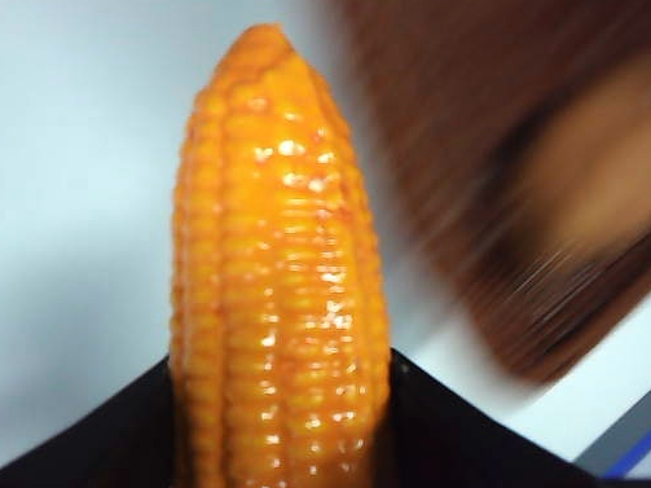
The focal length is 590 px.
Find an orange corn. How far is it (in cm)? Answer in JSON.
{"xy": [276, 302], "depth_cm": 10.2}
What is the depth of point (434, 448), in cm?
9.7
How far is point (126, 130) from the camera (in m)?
0.35
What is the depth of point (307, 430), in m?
0.10
